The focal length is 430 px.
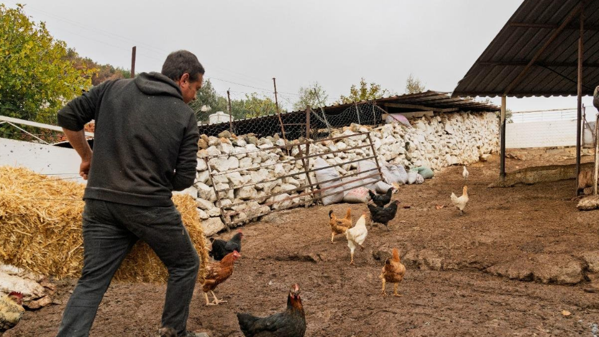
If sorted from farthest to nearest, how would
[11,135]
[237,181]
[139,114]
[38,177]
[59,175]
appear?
1. [237,181]
2. [11,135]
3. [59,175]
4. [38,177]
5. [139,114]

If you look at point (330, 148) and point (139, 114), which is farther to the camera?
point (330, 148)

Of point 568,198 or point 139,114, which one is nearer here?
point 139,114

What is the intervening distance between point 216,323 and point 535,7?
339 inches

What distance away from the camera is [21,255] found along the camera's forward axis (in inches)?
135

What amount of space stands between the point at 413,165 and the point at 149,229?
12739 millimetres

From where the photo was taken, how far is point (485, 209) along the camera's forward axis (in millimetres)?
8635

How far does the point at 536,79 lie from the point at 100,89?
12.1 m

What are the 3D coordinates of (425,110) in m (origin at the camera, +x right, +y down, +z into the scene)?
(4.86, -2.20, 16.18)

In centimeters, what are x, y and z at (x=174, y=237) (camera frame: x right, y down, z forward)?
(-79, 44, 278)

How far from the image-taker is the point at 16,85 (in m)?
9.12

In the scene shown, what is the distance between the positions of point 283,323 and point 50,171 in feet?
17.7

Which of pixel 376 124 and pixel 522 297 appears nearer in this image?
pixel 522 297

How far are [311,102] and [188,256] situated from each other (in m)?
22.3

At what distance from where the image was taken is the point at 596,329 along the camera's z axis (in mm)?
3327

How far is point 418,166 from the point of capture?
14345 mm

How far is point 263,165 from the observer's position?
10.9 metres

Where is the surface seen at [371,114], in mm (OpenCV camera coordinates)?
(2559, -1884, 14954)

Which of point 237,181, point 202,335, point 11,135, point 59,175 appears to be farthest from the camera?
point 237,181

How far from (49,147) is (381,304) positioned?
224 inches

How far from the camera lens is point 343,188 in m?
11.4

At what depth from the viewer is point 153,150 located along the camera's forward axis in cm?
270

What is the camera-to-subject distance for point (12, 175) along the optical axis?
3784 mm
